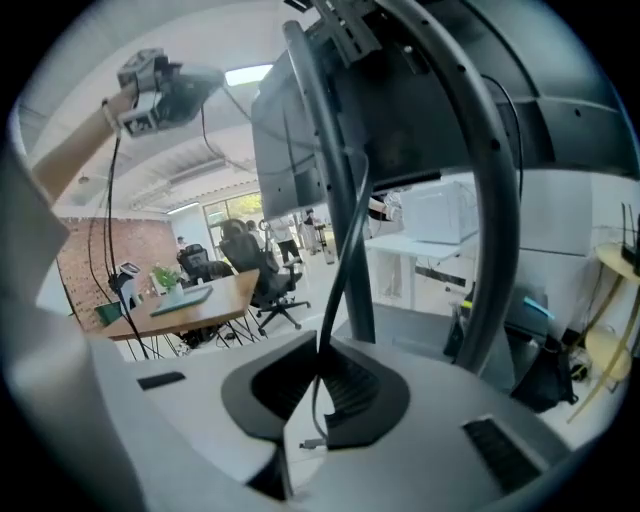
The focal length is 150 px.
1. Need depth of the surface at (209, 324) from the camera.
Approximately 427 mm.
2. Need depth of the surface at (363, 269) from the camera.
Approximately 243 mm.
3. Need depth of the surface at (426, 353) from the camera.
Approximately 277 mm.
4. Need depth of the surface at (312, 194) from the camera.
Approximately 396 mm.
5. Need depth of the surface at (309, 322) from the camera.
Approximately 1487 mm.
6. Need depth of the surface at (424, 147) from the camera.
Approximately 181 mm.
